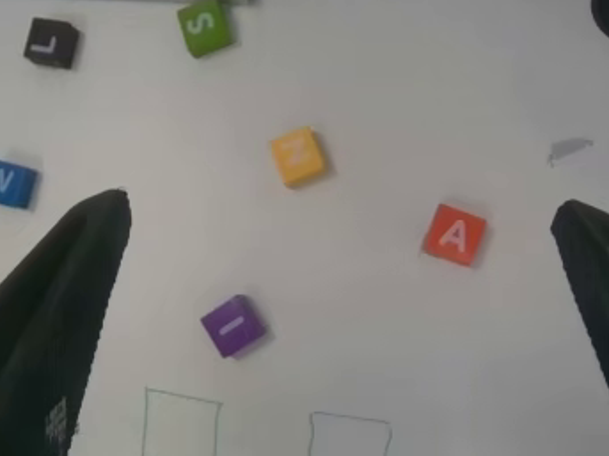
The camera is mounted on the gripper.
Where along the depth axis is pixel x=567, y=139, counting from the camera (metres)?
0.361
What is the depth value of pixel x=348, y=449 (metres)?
0.356
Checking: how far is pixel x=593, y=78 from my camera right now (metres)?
0.364
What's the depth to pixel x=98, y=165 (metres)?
0.402
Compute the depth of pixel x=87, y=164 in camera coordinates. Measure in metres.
0.404
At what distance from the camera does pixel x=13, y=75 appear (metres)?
0.421
